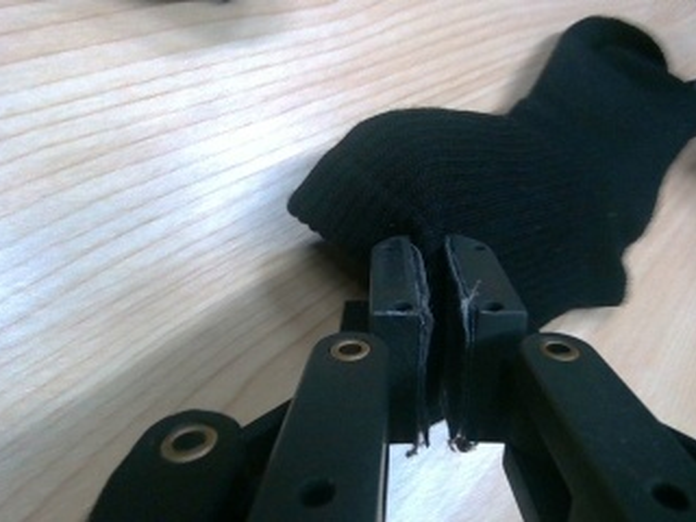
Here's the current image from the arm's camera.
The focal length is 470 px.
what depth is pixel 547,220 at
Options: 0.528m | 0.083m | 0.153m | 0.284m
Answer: 0.153m
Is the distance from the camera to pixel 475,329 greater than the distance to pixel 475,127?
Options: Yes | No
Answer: No
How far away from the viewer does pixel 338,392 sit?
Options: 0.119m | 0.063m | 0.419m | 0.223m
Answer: 0.063m
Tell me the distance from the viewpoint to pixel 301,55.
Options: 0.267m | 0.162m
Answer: 0.162m
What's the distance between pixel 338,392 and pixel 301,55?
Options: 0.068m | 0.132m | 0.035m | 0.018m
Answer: 0.132m
